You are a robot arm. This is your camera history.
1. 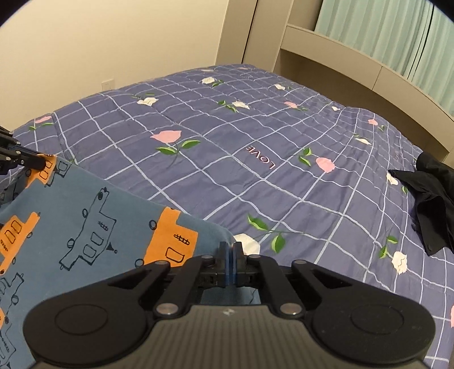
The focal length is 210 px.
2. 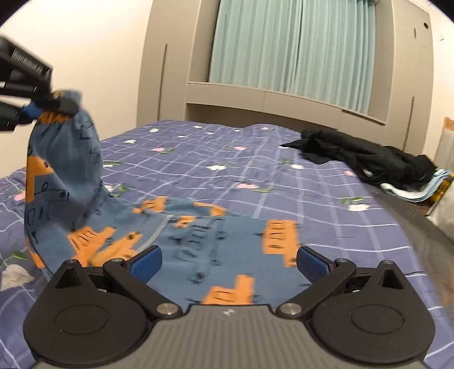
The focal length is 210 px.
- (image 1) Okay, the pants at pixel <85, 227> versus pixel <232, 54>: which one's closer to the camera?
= pants at pixel <85, 227>
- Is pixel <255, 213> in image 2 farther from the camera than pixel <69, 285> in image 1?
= Yes
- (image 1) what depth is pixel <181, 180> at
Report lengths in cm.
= 27.4
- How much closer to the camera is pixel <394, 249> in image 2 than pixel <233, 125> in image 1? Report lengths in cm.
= 14.7
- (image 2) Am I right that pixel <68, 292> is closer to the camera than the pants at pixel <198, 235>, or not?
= Yes
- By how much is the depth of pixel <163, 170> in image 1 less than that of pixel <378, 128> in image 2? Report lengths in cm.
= 118.2
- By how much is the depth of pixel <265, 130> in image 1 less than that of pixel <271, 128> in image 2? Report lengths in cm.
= 71.5
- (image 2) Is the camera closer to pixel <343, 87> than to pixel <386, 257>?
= No
